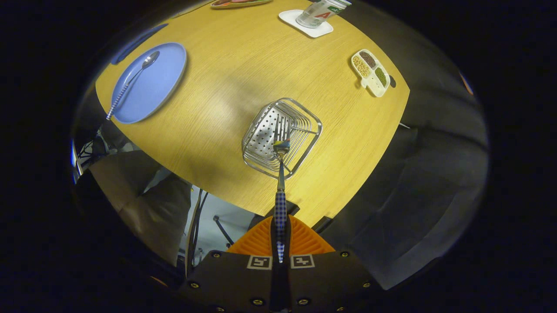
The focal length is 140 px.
Input: What is the true 3D distance from pixel [177, 106] to pixel [267, 88]?
Output: 18.0 centimeters.
Input: Between the wooden table at pixel [226, 87] and pixel [350, 254], which is further from where the shot was taken?
Output: The wooden table at pixel [226, 87].
